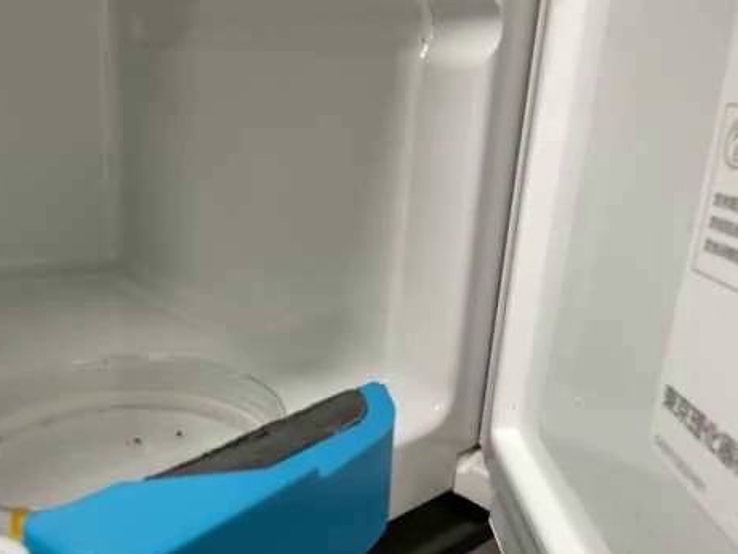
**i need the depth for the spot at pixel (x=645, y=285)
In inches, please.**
around 5.9 in

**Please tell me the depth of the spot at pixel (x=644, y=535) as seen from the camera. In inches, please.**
around 5.6 in

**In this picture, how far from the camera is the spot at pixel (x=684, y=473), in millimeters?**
around 127 mm

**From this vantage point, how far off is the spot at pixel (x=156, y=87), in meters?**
around 0.359 m

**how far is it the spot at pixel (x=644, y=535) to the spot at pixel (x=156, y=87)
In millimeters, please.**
around 305 mm

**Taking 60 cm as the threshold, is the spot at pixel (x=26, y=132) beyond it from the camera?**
no

